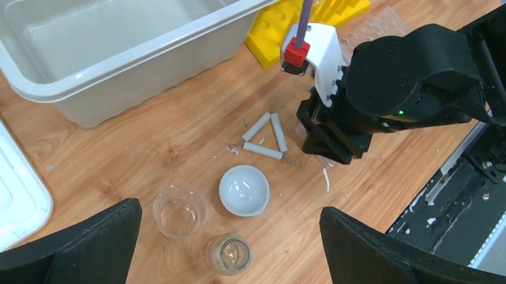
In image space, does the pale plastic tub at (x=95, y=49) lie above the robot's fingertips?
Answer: yes
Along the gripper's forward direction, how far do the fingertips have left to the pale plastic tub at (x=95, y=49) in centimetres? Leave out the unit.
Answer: 31.2
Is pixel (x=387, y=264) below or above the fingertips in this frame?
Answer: below
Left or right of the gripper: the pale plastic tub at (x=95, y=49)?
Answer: left
